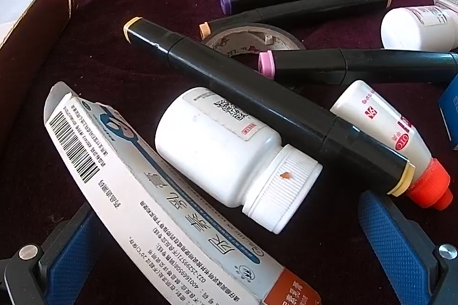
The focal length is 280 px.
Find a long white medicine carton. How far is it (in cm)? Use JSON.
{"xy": [160, 214], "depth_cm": 7.5}
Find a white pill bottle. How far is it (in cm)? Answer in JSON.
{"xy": [234, 156], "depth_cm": 8.1}
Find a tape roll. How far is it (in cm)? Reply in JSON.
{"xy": [252, 41], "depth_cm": 14.4}
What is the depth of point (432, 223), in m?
0.098
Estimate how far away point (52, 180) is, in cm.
11.4
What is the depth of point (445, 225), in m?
0.096
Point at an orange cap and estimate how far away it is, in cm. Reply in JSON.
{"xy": [430, 185], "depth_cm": 8.8}
